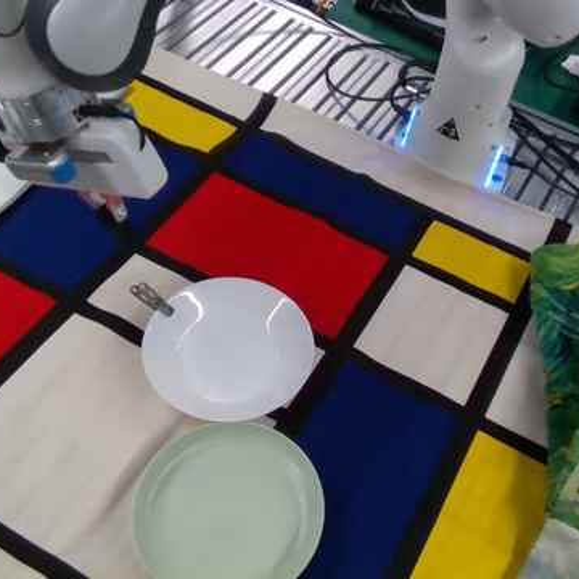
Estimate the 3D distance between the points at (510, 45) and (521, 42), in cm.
2.8
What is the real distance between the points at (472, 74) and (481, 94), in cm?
3.3
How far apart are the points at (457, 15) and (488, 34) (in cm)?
4.8
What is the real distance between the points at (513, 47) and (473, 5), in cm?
7.9
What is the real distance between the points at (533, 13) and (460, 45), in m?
0.145
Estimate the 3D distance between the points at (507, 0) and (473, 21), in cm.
11.2
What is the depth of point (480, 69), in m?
0.958
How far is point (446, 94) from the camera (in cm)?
101.2
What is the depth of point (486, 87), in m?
0.977
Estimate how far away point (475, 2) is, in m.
0.932
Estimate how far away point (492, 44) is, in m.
0.953
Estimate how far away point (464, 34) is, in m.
0.952
